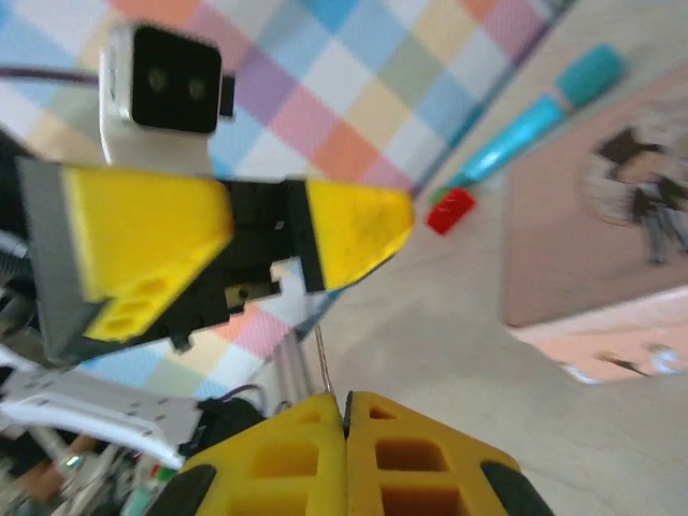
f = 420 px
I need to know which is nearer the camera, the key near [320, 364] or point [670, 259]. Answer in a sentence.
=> Between the key near [320, 364] and point [670, 259], the one that comes first in depth is point [670, 259].
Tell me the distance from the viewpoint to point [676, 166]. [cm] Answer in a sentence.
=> From the viewpoint of this photo, point [676, 166] is 24.6 centimeters away.
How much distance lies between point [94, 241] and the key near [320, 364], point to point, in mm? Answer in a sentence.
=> The actual distance between point [94, 241] and the key near [320, 364] is close to 552 millimeters.
